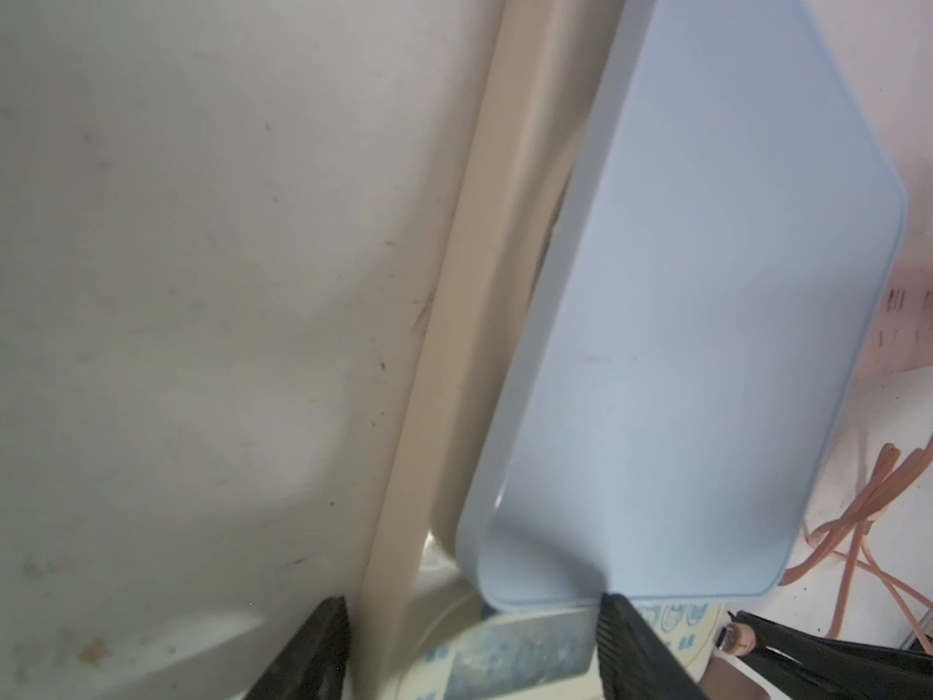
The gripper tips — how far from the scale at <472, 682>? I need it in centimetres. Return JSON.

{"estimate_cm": 1.2}

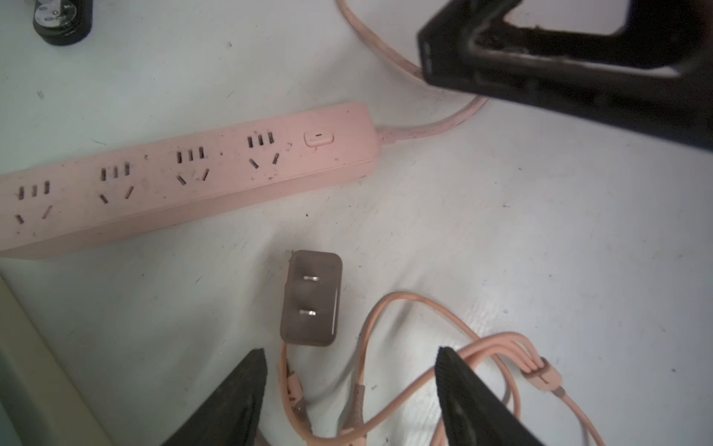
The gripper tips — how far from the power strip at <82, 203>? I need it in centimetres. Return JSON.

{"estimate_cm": 17.0}

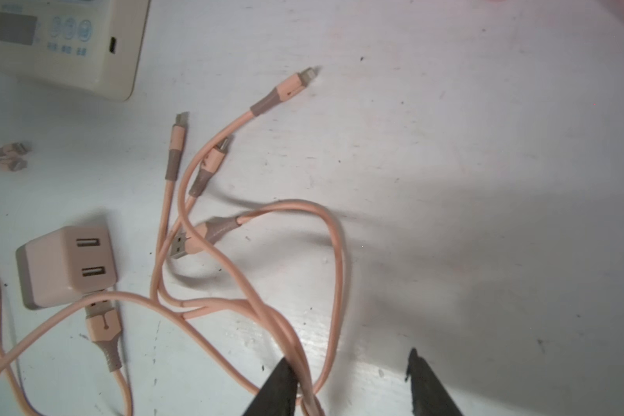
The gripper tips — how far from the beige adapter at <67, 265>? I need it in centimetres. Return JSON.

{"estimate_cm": 18.3}

